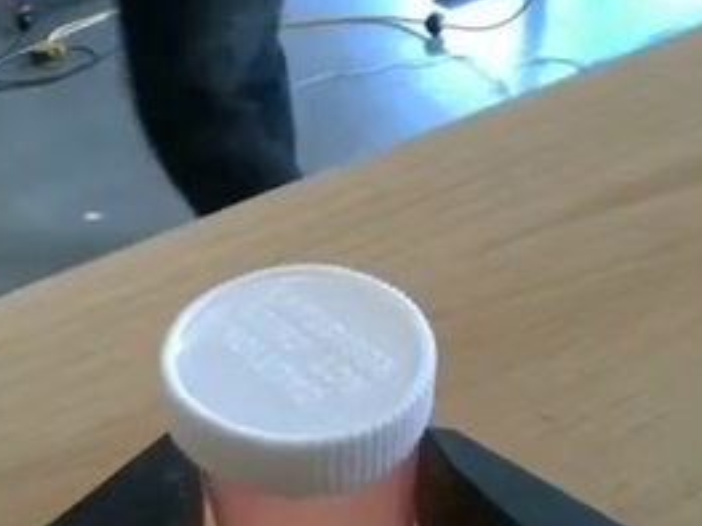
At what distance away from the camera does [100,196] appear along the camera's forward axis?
6.725 ft

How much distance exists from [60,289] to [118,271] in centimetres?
1.4

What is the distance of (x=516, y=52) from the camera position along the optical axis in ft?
7.41

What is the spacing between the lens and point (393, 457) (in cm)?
8.8

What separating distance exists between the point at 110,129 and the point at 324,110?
1.991 ft

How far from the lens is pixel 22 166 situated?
219.2 cm

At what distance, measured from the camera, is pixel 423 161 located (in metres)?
0.23

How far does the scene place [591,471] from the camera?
151mm

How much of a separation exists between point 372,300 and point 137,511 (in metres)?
0.04

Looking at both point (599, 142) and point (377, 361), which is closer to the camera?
point (377, 361)

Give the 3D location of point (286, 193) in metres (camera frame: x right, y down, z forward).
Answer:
(-0.017, -0.017, 0.223)

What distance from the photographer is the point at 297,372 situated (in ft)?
0.30

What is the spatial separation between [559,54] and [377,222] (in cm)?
212.9

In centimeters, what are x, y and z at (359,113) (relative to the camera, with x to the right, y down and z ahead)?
(0.9, -34.7, 208.4)

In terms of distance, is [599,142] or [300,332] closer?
[300,332]

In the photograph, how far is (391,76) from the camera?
2.23 metres

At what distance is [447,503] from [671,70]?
0.659ft

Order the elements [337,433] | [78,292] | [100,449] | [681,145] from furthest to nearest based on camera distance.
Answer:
[681,145] → [78,292] → [100,449] → [337,433]

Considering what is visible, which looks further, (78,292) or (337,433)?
(78,292)

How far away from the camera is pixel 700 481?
0.15 meters

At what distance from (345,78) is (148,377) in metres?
2.12

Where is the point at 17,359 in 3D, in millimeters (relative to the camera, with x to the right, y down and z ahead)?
(-72, 21, 178)

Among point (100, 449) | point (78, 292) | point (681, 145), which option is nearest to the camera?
point (100, 449)
